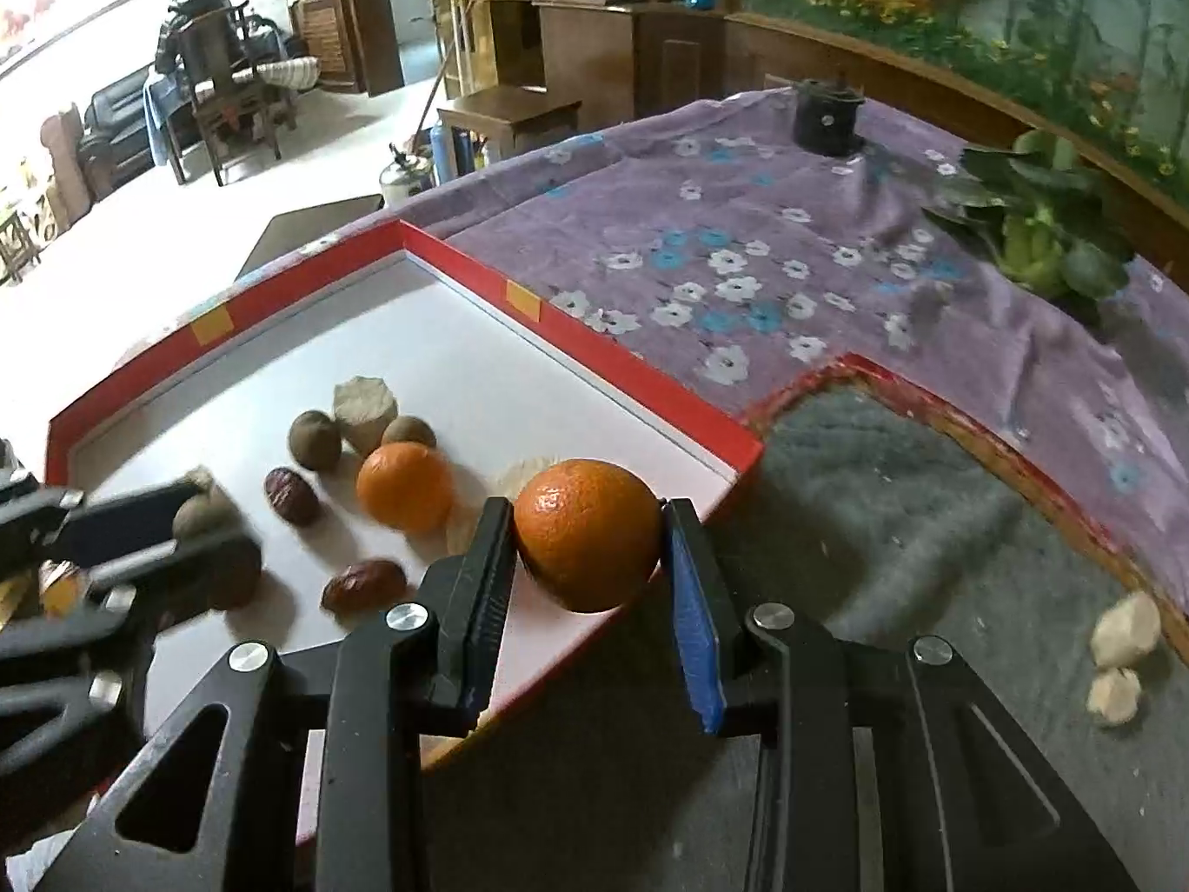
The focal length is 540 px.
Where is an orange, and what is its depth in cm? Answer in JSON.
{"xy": [585, 516], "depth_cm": 10.5}
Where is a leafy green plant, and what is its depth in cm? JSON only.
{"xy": [1025, 207], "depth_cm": 26.4}
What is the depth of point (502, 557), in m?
0.101
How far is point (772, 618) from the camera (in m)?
0.077
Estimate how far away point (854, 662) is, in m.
0.068
